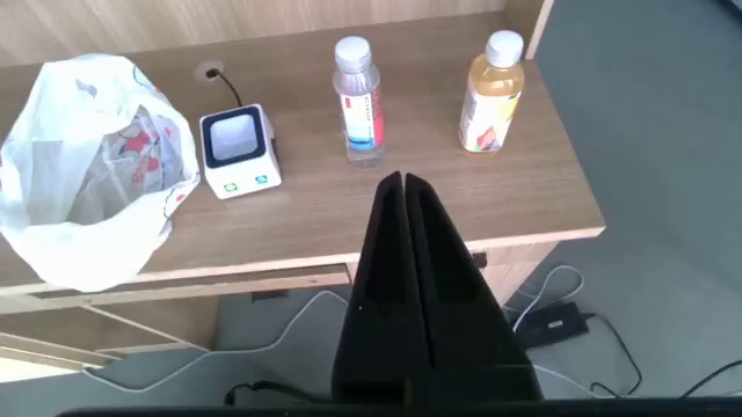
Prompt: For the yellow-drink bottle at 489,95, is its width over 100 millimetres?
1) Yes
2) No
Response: 2)

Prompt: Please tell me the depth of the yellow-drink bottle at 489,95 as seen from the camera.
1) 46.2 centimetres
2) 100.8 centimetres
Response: 1)

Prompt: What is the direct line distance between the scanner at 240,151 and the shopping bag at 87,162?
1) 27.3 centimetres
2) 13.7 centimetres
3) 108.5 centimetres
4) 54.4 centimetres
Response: 1)

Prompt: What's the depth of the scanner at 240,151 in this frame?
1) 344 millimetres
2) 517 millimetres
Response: 2)

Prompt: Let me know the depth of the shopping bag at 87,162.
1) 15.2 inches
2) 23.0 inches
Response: 2)

